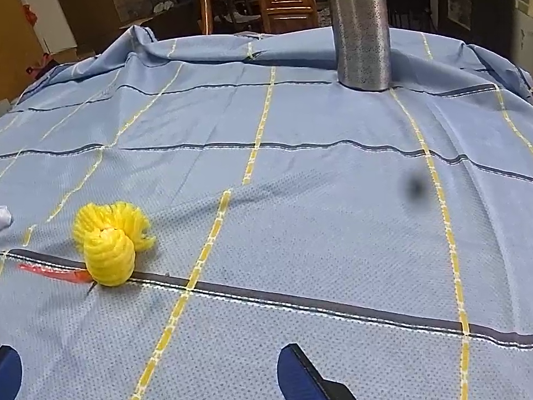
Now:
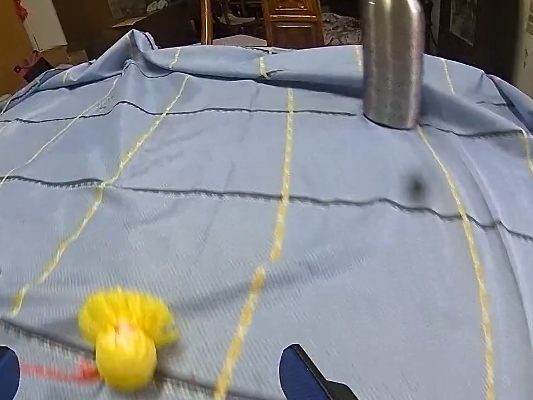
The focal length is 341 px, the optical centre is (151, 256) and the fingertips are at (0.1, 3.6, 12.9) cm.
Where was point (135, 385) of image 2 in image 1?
[117, 281]
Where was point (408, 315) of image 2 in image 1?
[366, 224]
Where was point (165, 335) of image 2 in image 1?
[144, 238]
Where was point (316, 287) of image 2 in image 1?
[278, 206]
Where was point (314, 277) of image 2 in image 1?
[276, 197]
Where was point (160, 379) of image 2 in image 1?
[140, 278]
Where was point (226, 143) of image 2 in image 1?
[211, 111]
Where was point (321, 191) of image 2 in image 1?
[290, 139]
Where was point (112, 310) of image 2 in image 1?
[100, 218]
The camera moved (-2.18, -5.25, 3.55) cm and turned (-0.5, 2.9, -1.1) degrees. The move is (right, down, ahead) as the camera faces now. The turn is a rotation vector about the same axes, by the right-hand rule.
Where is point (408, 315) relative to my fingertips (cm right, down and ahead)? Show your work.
Match in image 1: (366, 224)
Lens distortion: too large to triangulate
Estimated depth ≈ 15.1 cm
Right of the camera ≈ 14.6 cm
Down from the camera ≈ 3.4 cm
From the fingertips = (right, down, depth) − fingertips = (14.6, 3.4, 15.1) − (0.1, 3.6, 12.9) = (14.5, -0.2, 2.2) cm
Is that point where the fingertips would close? no
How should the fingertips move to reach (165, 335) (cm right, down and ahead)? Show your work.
Match in image 1: (144, 238)
Lens distortion: small
Without the rotation = (144, 238) rotated by (0.5, -2.9, 1.1) degrees = (127, 235)
Shift in y = 235 − 335 = -100 px
Pixels from centre = 235 − 256 = -21 px
Depth = (focal length × move down − pixels from centre × move ahead) ÷ shift = (341 × (-5.25) − (-21) × 3.55) ÷ (-100) = (-1790.25 − (-74.55)) ÷ (-100) = -1715.7 ÷ (-100) = 17.2 cm
Right of the camera = (x − centre x) × depth ÷ focal length = (165 − 151) × 17.2 ÷ 341 = 0.7 cm
Down from the camera = (y − centre y) × depth ÷ focal length = (335 − 256) × 17.2 ÷ 341 = 4.0 cm
From the fingertips = (right, down, depth) − fingertips = (0.7, 4.0, 17.2) − (0.1, 3.6, 12.9) = (0.6, 0.4, 4.3) cm
Is that point where the fingertips would close? no
